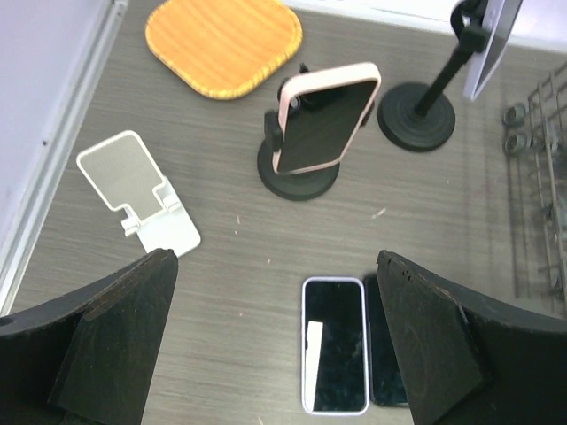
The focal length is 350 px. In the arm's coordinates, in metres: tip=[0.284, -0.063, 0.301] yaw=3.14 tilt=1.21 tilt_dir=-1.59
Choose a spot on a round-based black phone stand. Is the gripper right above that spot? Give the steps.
Round-based black phone stand: pixel (412, 132)
Spot straight below the gripper: (267, 307)
Error right in the image ≈ 0.200 m
Error up in the image ≈ 0.235 m
Image right, in the arm's axes = (cos(yaw), sin(yaw)) = (cos(3.14), sin(3.14)) = (-1.000, 0.002)
Image up, in the arm's axes = (-sin(yaw), cos(yaw)) = (-0.002, -1.000)
Move = error right · image right + error up · image up = 0.200 · (-1.000, 0.002) + 0.235 · (-0.002, -1.000) = (-0.200, -0.235) m
Target = tip + move = (0.284, -0.063) + (-0.200, -0.235) = (0.084, -0.298) m
Distance to move = √((-0.200)² + (-0.235)²) = 0.309 m
Lined up (within 0.02 m)? 0.309 ≥ 0.02, so no
